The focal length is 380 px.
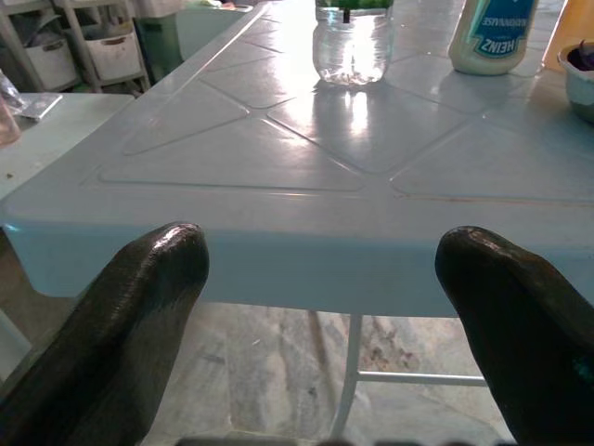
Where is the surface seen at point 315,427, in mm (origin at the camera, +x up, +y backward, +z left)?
(-451, -830, -33)

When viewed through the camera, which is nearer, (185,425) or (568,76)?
(568,76)

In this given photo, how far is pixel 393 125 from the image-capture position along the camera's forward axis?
9.40 inches

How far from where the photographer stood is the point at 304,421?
0.841 metres

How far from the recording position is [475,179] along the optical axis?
0.601ft

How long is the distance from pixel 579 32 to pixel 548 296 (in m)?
0.357

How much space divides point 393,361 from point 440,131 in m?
0.821

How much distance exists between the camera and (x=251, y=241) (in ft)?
0.488

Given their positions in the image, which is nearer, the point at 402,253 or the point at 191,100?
the point at 402,253

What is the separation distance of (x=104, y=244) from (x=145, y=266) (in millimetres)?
97

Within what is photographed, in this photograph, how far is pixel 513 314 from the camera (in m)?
0.074

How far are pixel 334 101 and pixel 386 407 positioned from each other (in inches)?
31.29

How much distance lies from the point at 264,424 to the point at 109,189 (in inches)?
31.74

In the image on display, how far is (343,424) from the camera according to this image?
0.753 m

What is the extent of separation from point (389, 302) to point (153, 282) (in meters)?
0.108

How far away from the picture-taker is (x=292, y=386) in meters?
0.902

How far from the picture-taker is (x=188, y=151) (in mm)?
209

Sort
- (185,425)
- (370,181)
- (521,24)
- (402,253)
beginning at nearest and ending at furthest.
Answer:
(402,253) → (370,181) → (521,24) → (185,425)

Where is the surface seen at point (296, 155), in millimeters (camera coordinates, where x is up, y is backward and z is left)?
(37, -206, 2)

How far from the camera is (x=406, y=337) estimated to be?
989 mm

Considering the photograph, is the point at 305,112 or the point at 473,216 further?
the point at 305,112

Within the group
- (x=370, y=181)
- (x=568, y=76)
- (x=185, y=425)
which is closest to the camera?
(x=370, y=181)

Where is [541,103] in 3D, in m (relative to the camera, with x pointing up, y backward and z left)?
(0.085, -0.268, -0.172)
